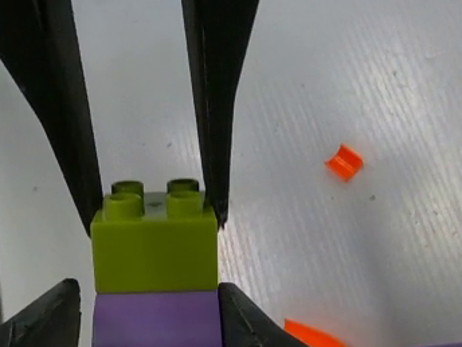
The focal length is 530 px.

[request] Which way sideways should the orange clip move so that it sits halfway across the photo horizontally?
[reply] left
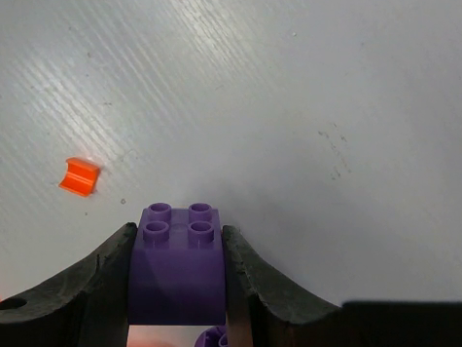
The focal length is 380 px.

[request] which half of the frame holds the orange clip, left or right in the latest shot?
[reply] left
